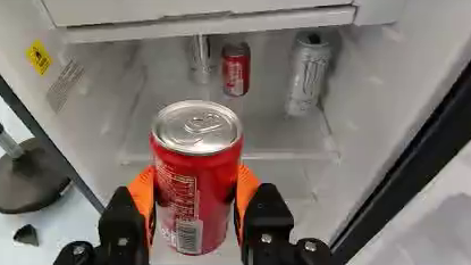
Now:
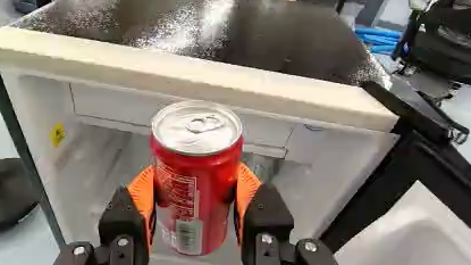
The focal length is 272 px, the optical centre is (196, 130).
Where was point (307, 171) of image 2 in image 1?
[390, 34]
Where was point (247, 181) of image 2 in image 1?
moved
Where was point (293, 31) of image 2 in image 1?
out of view
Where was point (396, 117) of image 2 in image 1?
out of view
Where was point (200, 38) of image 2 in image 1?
out of view
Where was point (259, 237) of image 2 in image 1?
on the gripper
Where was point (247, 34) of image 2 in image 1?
out of view
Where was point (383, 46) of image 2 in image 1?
out of view
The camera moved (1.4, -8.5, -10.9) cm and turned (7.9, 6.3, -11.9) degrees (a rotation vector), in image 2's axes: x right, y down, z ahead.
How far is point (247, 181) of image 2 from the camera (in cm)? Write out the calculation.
Match in image 1: it moved, so can't triangulate
Depth ~ 16.0 cm
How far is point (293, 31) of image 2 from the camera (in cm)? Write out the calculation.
Match in image 1: out of view, so can't triangulate
Depth ~ 41.3 cm
